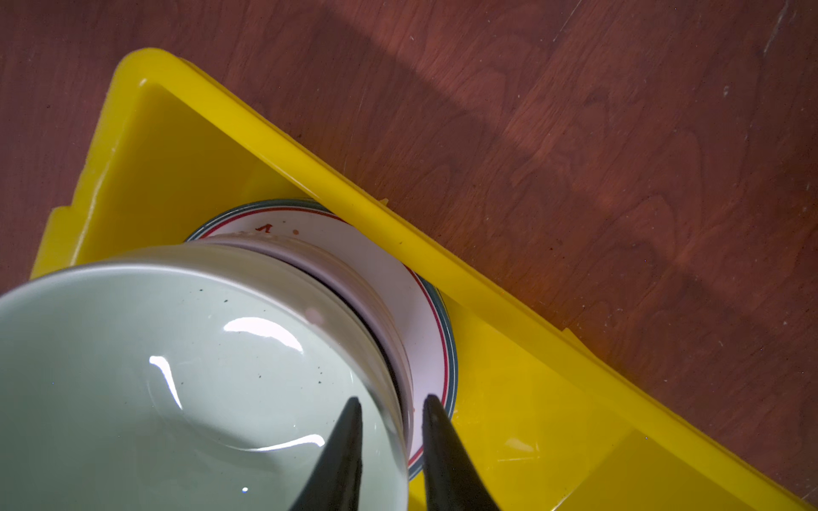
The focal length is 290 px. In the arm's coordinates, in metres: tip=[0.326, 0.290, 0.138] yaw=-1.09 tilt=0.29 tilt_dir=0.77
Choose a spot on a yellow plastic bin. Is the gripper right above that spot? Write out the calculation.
Yellow plastic bin: pixel (572, 442)
Where the gripper would land: (388, 413)
Offset right in the picture: about 0.134 m
Offset up in the picture: about -0.113 m
Picture right, in the arm's axes = (cos(yaw), sin(yaw)) = (cos(-1.09), sin(-1.09)) = (0.462, -0.887)
Picture up, in the arm's axes = (-sin(yaw), cos(yaw)) = (0.887, 0.462)
Move = offset right * picture right + offset up * picture up = 0.134 * (0.462, -0.887) + (-0.113) * (0.887, 0.462) = (-0.038, -0.171) m
New position = tip + move = (0.326, 0.290) + (-0.038, -0.171) = (0.288, 0.119) m
Length of the move = sqrt((-0.038)^2 + (-0.171)^2) = 0.175 m
Lined up (within 0.02 m)? 0.175 >= 0.02, so no
